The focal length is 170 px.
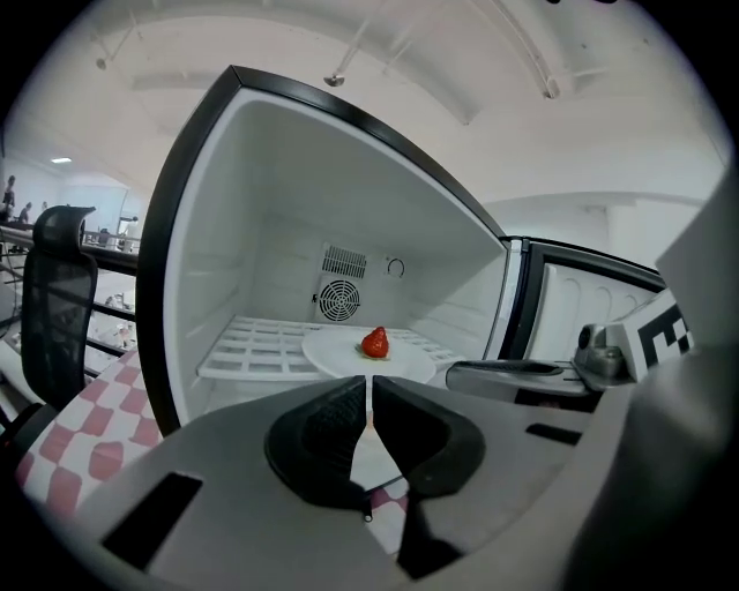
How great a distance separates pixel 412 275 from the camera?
0.40m

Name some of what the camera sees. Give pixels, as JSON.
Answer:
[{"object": "wire shelf", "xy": [248, 345]}]

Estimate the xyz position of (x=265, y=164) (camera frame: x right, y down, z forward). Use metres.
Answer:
(-0.098, -0.122, 0.128)

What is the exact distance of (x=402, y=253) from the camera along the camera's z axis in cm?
37.9

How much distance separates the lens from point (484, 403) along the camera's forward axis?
0.06 meters

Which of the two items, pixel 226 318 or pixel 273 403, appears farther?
pixel 226 318

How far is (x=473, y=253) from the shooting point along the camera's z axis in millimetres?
270

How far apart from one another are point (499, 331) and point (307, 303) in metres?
0.33

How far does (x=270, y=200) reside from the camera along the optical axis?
0.703 ft

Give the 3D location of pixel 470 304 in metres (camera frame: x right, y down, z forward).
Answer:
(0.178, 0.019, 0.280)

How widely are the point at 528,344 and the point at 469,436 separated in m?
0.25

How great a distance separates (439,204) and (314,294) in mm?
242

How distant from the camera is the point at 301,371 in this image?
0.14 meters

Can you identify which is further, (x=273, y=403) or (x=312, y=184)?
(x=312, y=184)

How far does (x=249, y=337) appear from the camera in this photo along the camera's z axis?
0.577 feet

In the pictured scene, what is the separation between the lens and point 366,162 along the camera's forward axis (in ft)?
0.40

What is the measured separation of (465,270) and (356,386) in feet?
0.96

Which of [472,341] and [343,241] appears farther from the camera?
[343,241]
